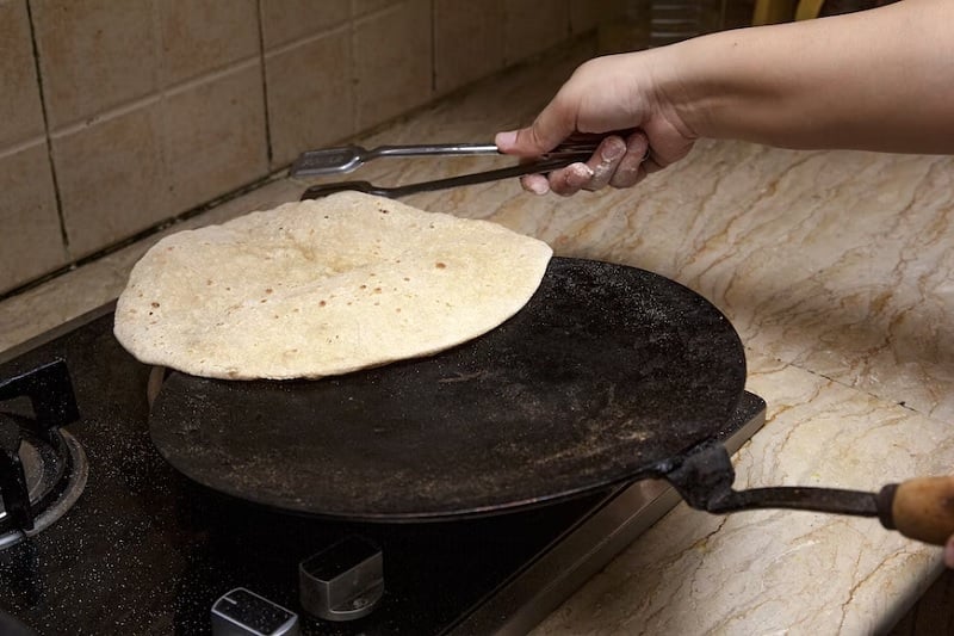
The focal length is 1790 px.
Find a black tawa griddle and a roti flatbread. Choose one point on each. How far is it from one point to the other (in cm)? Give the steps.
Black tawa griddle: pixel (474, 411), depth ≈ 85.0 cm
Roti flatbread: pixel (322, 289), depth ≈ 92.1 cm
Offset in the image plane ≈ 9.8 cm
Depth offset = 92.1 - 85.0 = 7.1 cm
Distance = √(offset in the image plane² + depth offset²) = √(9.8² + 7.1²) = 12.1 cm
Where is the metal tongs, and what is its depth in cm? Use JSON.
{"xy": [365, 155], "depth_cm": 102.4}
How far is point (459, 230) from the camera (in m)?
0.97
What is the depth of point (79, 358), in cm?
97.4
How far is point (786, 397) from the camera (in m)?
0.98
